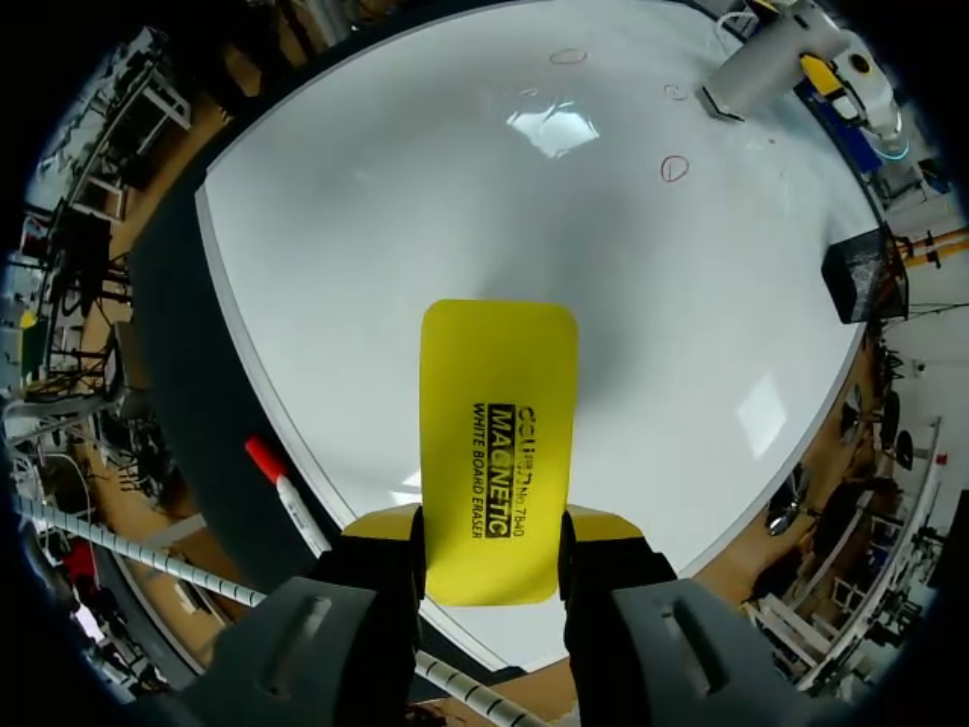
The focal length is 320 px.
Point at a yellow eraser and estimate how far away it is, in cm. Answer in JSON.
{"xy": [500, 359], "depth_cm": 9.0}
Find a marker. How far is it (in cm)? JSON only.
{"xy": [267, 462], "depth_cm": 18.1}
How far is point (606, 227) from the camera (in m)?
0.184
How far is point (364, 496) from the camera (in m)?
0.183
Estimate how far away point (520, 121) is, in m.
0.186
